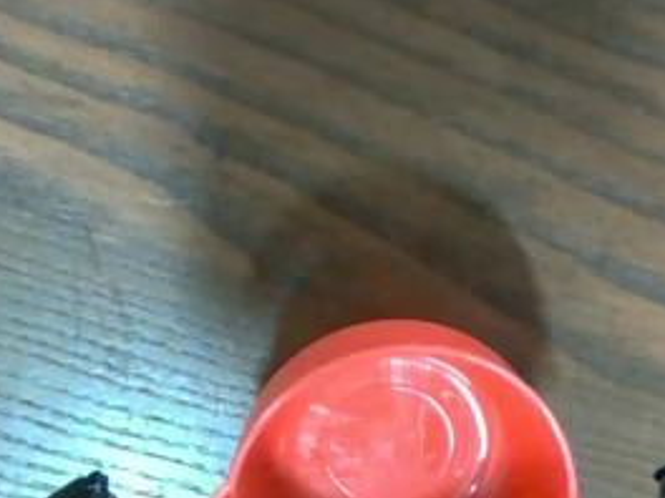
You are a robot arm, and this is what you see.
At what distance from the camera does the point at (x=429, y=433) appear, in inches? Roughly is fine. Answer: 7 inches.
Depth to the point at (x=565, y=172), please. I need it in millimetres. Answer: 176 millimetres.
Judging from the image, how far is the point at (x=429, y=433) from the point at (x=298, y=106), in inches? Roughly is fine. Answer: 3 inches.
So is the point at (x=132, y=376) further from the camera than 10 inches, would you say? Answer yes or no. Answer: No.
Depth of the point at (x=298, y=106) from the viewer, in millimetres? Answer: 172 millimetres.
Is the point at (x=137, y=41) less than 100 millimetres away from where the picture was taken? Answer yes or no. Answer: No.
